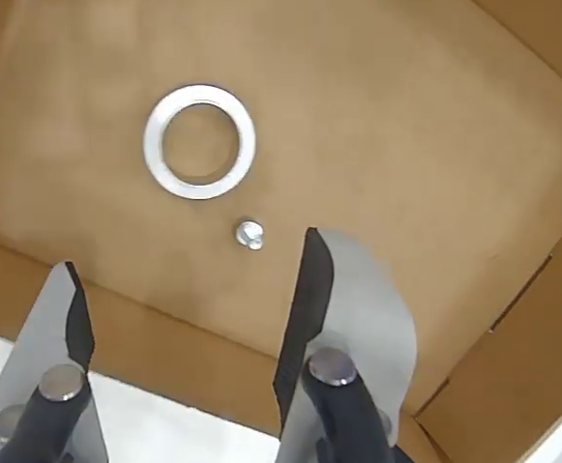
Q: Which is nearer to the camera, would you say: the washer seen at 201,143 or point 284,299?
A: Pretty sure it's the washer seen at 201,143.
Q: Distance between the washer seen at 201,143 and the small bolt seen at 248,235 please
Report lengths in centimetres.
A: approx 5.2 centimetres
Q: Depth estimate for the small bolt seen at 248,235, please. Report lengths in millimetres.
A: Its depth is about 236 millimetres.
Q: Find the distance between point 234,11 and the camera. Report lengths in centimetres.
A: 20.3 centimetres.
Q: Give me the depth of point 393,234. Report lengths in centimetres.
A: Depth: 26.5 centimetres.
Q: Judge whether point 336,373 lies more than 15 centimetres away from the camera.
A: no
